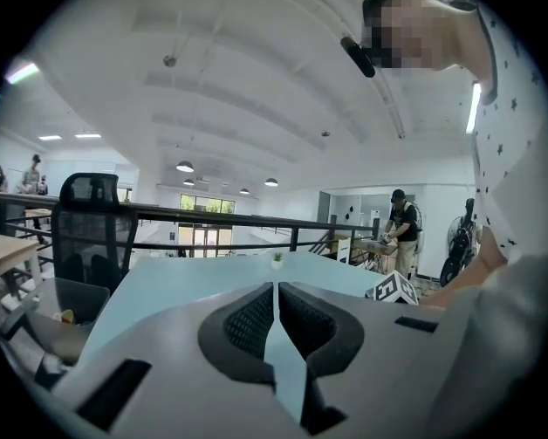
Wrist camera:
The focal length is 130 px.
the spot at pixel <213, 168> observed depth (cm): 607.5
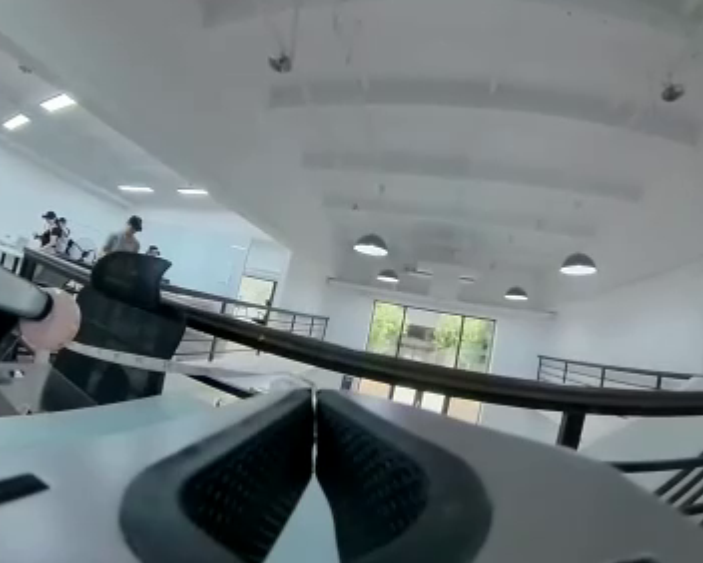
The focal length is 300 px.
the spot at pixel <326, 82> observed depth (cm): 303.1
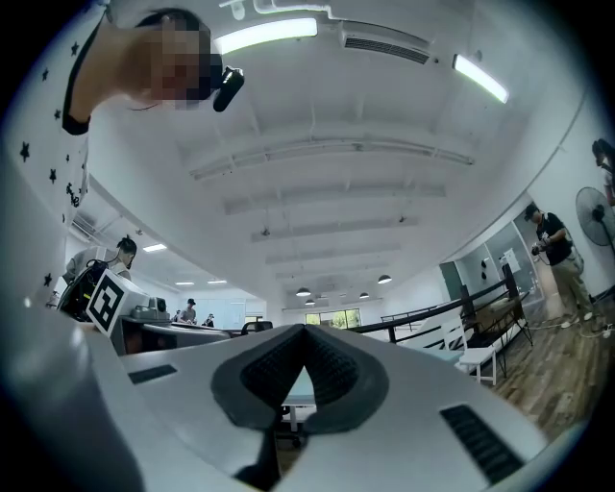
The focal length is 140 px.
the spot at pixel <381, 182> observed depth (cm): 282.9
